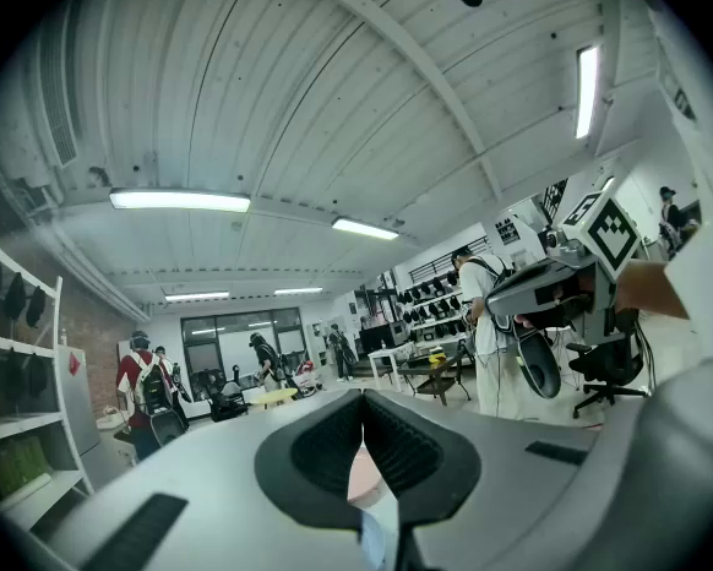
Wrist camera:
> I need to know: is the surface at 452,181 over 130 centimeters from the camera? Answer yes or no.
Yes.
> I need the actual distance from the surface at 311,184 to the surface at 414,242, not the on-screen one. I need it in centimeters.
273
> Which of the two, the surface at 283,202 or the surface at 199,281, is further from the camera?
surface at 199,281
